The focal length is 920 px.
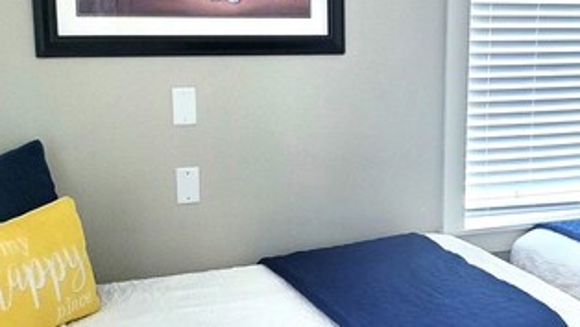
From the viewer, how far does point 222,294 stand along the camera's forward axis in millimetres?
2637

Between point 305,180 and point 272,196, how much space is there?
12 centimetres

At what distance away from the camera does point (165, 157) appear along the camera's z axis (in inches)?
113

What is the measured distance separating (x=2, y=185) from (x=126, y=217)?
45cm

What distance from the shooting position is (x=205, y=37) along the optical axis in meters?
2.84

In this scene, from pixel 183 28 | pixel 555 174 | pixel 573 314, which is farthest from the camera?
pixel 555 174

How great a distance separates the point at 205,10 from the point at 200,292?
2.80 ft

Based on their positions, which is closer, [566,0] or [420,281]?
[420,281]

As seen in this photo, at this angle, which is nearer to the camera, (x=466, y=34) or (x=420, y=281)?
(x=420, y=281)

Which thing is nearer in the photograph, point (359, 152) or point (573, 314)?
point (573, 314)

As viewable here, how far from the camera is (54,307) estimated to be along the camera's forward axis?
2.35 meters

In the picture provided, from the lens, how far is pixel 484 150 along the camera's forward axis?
3271 mm

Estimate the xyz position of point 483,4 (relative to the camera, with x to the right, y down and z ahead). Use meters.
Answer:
(0.67, -0.55, 3.19)

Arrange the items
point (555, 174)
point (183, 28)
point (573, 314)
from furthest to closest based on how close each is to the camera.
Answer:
point (555, 174) → point (183, 28) → point (573, 314)

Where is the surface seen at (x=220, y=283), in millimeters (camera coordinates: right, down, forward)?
(-204, 356, 2742)

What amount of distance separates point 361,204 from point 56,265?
3.65ft

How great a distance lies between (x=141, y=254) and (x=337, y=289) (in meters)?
0.69

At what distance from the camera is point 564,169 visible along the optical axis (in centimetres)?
339

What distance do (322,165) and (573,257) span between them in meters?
0.89

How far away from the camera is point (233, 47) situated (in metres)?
2.88

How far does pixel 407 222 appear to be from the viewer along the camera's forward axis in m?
3.20

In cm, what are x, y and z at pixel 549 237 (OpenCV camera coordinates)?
(92, 26, 316)

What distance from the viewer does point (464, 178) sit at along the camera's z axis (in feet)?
10.6
